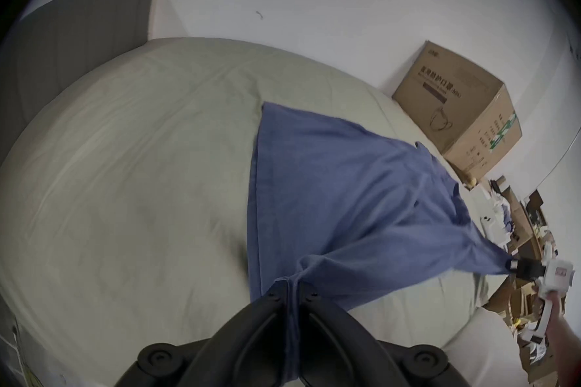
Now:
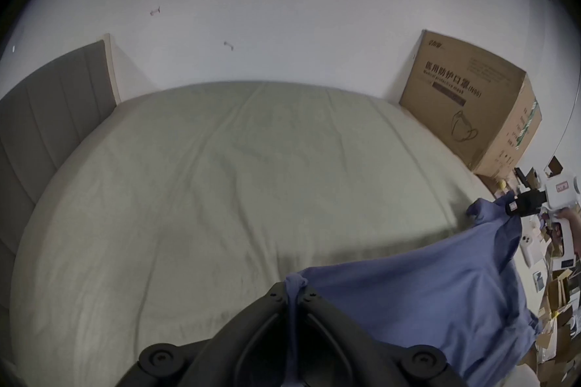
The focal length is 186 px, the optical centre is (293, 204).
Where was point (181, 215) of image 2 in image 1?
[213, 88]
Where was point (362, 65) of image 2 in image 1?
[365, 57]
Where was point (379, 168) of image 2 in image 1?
[355, 111]
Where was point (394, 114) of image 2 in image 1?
[382, 98]
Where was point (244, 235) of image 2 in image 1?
[254, 103]
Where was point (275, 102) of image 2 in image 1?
[287, 62]
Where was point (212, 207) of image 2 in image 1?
[236, 89]
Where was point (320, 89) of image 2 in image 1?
[324, 66]
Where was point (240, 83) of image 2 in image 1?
[260, 46]
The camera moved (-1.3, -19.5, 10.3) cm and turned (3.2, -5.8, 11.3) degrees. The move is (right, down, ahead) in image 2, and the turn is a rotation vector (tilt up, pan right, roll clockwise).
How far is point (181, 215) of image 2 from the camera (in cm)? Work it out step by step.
In image 1: (213, 88)
Lens distortion: too large to triangulate
Depth by eye ~ 22.6 cm
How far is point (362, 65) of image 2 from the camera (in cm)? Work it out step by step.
In image 1: (365, 57)
Lens distortion: too large to triangulate
Depth by eye ~ 70.6 cm
